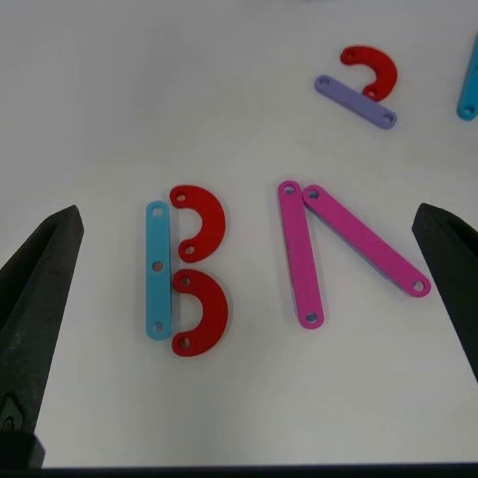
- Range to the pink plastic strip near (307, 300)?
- 34.3 centimeters
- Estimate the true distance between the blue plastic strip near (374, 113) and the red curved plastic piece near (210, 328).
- 25.3 centimeters
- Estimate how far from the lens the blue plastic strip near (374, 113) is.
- 40.5 centimeters
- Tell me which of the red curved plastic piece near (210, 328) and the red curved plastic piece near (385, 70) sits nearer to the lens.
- the red curved plastic piece near (210, 328)
